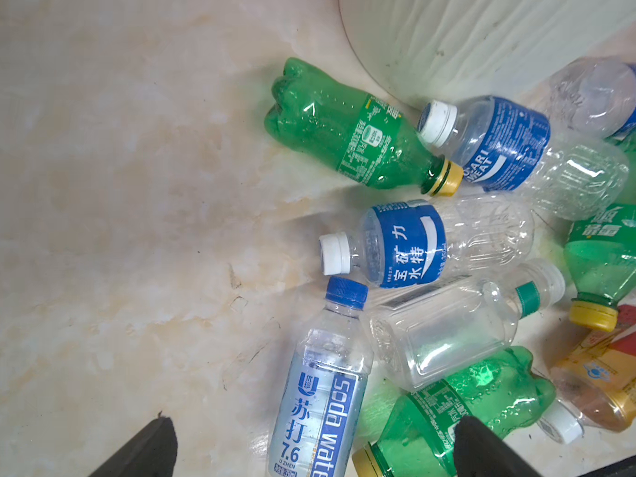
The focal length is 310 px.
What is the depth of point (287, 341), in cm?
27.2
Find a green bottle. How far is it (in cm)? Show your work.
Pixel: (325, 118)
Opposite edges: (272, 91), (458, 185)
Span in pixels = √((458 - 272)² + (185 - 91)²) = 208 px
True span ≈ 16.0 cm
Depth = focal length × true span / span in pixels = 310 × 16.0 / 208 = 23.8 cm
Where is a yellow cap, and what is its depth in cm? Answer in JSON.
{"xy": [590, 315], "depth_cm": 25.9}
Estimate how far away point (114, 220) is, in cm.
26.5
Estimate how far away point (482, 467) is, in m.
0.080
